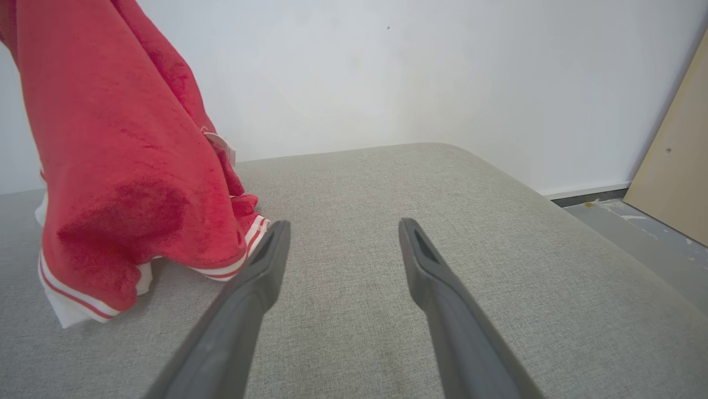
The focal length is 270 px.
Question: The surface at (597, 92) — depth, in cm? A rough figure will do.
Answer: 73

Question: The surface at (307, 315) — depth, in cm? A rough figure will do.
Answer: 21

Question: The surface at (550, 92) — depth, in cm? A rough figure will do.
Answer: 71

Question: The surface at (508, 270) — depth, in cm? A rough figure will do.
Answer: 25

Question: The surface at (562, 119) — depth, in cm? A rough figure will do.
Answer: 76

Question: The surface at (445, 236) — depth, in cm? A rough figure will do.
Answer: 28

